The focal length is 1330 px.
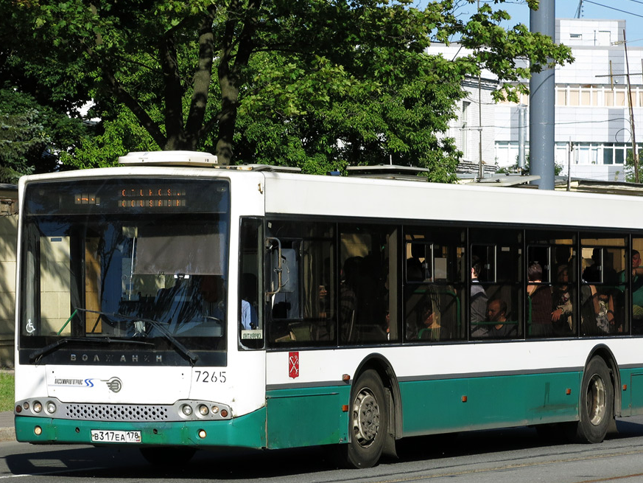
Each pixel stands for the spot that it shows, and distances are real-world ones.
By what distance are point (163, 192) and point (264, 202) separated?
0.90 metres

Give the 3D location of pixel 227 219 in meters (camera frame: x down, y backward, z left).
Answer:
(-0.19, -11.69, 0.83)

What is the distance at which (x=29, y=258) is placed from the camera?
12.4m

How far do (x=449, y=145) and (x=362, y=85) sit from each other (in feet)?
78.7

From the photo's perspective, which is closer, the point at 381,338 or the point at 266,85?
the point at 381,338

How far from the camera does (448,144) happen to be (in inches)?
1755

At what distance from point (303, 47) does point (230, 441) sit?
11.8 m

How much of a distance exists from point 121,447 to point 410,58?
29.3ft

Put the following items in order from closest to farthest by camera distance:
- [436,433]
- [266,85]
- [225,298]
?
[225,298]
[436,433]
[266,85]

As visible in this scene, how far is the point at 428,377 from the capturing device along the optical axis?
13569 mm

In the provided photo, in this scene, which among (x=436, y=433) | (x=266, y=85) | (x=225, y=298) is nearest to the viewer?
(x=225, y=298)

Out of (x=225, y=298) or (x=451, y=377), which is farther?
(x=451, y=377)

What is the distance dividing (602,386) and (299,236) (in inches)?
213

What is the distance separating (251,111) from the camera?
65.4 ft

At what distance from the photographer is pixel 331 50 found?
72.0 ft

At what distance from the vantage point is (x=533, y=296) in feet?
49.5

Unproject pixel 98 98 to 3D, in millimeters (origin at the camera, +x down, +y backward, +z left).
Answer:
(-2623, -24513, 4096)

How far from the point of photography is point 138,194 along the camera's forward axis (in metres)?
12.0

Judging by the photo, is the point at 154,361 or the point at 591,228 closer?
the point at 154,361

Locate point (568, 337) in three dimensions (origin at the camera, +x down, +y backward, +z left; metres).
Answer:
(1.12, -15.54, -2.89)

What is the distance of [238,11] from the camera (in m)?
21.4

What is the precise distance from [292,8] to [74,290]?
10.3 metres

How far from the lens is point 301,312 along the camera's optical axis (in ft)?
40.3
